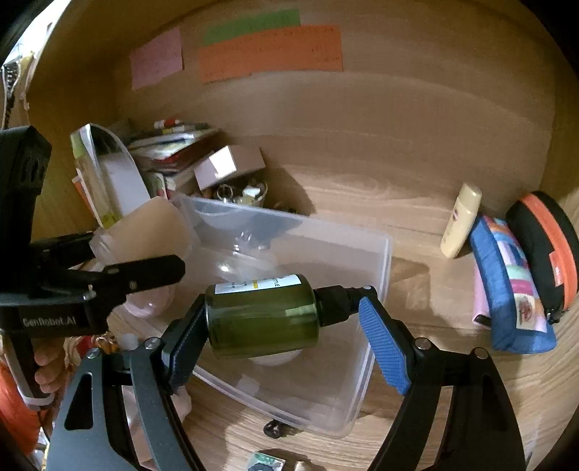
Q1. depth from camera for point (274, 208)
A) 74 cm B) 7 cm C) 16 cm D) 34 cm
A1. D)

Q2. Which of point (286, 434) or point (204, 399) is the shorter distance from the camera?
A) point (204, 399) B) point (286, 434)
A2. B)

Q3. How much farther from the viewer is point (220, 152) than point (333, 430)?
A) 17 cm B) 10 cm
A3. A)

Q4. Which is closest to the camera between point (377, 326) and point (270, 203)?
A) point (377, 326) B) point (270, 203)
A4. A)

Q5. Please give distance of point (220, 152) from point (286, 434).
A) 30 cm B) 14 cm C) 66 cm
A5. A)

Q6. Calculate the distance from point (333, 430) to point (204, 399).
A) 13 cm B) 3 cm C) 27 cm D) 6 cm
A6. A)

